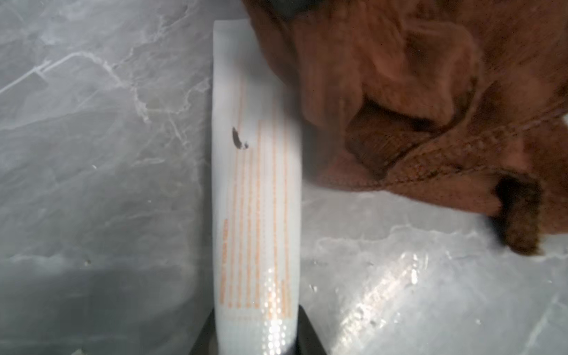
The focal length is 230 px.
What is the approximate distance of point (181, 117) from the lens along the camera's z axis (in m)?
0.112

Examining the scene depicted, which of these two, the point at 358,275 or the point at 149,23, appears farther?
the point at 149,23

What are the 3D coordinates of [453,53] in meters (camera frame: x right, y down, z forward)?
(0.065, -0.044, 0.098)

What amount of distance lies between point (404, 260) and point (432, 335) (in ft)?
0.095

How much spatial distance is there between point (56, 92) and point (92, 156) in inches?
1.55

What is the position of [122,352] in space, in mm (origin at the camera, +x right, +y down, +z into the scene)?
(-65, 66, 86)

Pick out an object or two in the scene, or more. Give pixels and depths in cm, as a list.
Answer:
- toothpaste tube [255,210]: 8.7 cm

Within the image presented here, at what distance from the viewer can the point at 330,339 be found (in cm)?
9.5

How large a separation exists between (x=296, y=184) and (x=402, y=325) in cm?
7.0

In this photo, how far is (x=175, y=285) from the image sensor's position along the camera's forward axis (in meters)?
0.094

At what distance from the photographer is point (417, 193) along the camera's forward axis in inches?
4.36

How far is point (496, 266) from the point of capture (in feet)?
0.360

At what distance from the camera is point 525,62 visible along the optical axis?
11.6cm

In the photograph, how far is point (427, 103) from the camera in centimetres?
9.4

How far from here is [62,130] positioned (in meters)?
0.105

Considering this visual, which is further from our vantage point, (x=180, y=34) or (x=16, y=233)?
(x=180, y=34)

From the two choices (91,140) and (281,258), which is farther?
(91,140)

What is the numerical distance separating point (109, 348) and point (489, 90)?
191 millimetres
